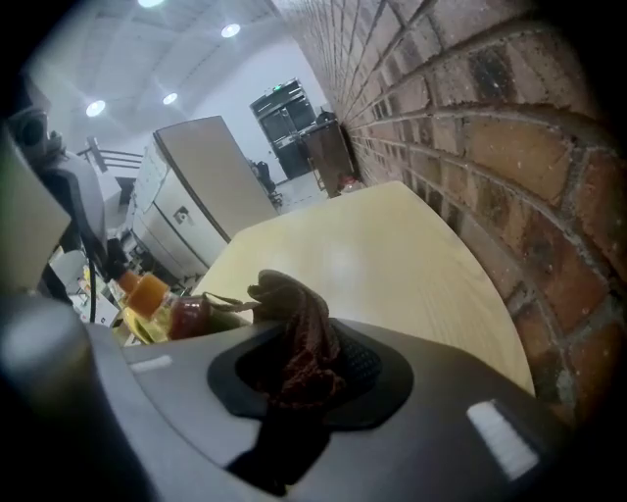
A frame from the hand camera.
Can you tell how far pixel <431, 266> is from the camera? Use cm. 15.9
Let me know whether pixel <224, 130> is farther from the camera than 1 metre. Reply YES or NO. YES.
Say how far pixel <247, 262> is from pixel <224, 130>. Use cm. 202.2
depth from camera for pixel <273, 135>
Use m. 3.970
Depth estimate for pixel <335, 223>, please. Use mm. 326
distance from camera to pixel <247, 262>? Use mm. 348
